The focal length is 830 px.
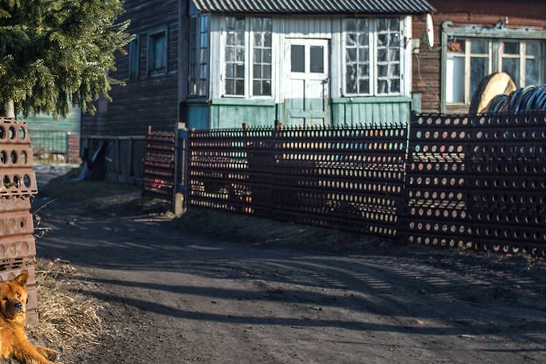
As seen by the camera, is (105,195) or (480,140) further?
(105,195)

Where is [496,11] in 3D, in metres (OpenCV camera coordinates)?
(6.90, -5.35, 26.63)

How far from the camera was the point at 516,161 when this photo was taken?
37.6 ft

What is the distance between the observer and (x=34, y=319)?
696 centimetres

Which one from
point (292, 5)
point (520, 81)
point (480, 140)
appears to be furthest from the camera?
point (520, 81)

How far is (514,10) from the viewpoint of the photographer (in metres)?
26.9

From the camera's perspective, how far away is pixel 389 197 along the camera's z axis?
43.8ft

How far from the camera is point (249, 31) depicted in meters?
22.2

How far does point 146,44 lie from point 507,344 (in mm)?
19181

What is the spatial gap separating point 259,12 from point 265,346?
15802 millimetres

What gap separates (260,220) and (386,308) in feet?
24.7

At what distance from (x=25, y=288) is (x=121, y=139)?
19.4m

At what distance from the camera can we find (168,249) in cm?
1365

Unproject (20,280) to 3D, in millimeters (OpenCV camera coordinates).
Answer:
(-1998, 780, 6416)

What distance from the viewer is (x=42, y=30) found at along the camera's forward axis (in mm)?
6365

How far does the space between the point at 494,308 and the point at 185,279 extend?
12.4 feet

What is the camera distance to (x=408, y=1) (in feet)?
78.4

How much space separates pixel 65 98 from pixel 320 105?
1658 centimetres

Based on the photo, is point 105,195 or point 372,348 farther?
point 105,195

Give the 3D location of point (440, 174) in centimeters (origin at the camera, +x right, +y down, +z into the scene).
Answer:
(240, -12, 1240)

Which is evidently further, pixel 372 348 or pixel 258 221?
pixel 258 221

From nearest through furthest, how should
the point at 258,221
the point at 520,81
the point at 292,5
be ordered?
1. the point at 258,221
2. the point at 292,5
3. the point at 520,81

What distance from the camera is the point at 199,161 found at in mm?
18898
